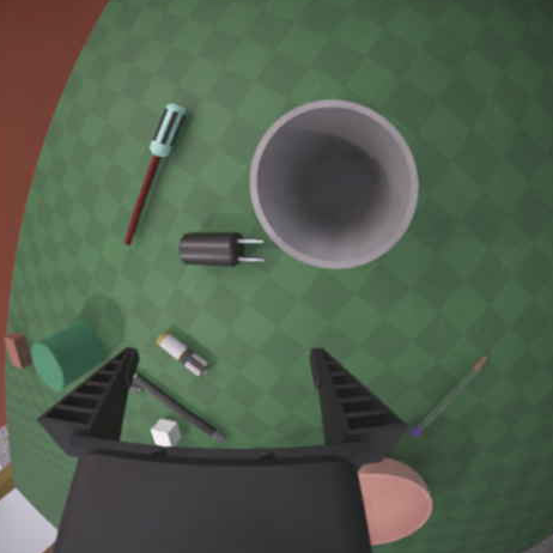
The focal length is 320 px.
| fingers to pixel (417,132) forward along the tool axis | 9.4 centimetres. |
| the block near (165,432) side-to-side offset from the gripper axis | 6.7 centimetres left. |
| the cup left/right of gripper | Right. |
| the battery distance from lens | 26.5 centimetres. |
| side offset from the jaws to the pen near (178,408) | 5.1 centimetres left. |
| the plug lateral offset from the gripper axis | 0.9 centimetres left. |
